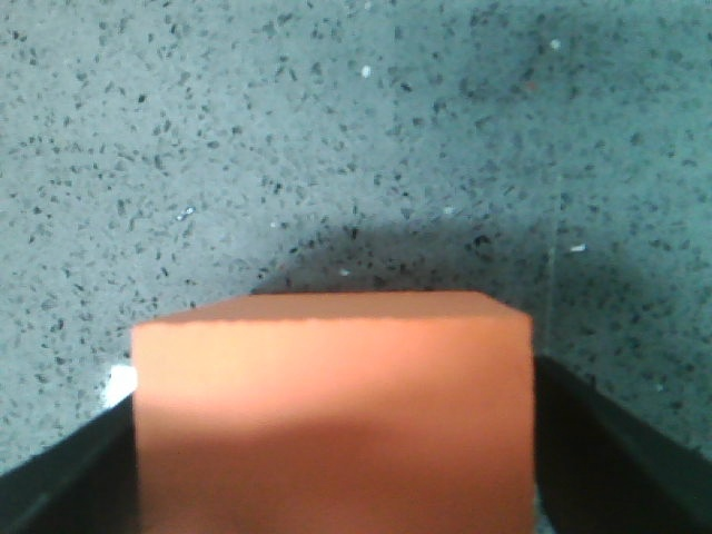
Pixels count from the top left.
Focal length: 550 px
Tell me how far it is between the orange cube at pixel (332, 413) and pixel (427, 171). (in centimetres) 7.8 cm
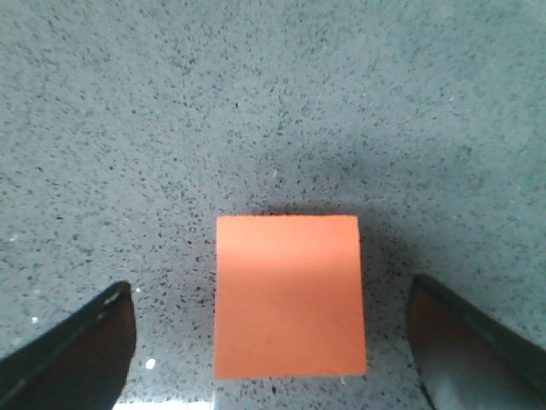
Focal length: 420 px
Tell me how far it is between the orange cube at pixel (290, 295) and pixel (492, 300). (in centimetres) 13.4 cm
